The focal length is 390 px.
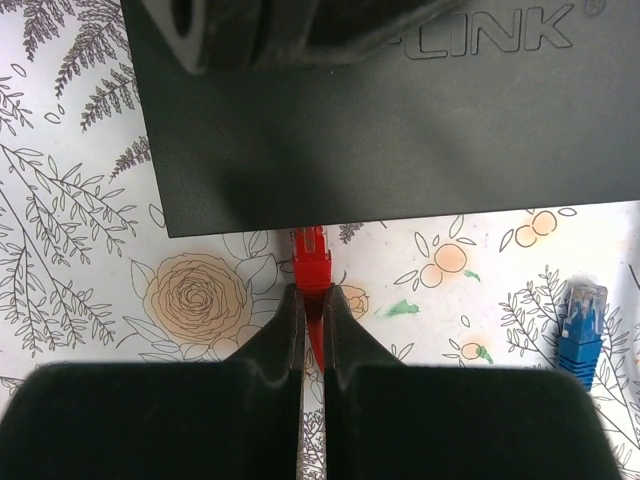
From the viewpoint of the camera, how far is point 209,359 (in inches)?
6.35

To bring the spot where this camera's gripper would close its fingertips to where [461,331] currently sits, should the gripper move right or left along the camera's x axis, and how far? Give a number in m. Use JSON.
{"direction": "right", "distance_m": 0.059}

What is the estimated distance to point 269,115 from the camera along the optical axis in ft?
0.35

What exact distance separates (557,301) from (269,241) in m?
0.12

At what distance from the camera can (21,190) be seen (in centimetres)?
13.9

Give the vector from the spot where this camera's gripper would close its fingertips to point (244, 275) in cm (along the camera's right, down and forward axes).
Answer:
(-2.8, -0.7, 0.1)

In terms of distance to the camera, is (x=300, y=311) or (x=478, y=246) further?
(x=478, y=246)

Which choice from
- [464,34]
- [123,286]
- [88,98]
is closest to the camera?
[464,34]

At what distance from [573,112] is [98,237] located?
0.525 feet

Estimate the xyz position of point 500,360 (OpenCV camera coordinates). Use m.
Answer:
(0.075, 0.049, 0.163)

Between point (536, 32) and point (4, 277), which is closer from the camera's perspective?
point (536, 32)

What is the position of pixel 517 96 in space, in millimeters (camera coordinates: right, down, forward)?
(53, -40, 105)

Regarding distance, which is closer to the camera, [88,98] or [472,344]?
[88,98]

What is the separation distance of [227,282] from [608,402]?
0.566 ft

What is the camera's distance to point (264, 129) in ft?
0.35

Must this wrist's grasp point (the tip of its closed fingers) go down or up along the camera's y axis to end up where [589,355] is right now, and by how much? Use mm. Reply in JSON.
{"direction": "down", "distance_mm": 24}

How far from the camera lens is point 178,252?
0.482 feet

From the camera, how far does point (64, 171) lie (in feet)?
0.45

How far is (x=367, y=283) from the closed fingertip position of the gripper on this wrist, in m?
0.02

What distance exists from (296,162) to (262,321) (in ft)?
0.24

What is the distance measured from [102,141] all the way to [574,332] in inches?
7.33

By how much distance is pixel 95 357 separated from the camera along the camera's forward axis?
160mm

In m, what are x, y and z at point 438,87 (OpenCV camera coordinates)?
(0.032, -0.042, 0.104)

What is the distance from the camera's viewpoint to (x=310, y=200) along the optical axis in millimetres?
114

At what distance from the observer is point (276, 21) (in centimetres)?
3.5

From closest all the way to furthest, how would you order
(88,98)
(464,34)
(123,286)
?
(464,34) < (88,98) < (123,286)

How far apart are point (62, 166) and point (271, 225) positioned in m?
0.08
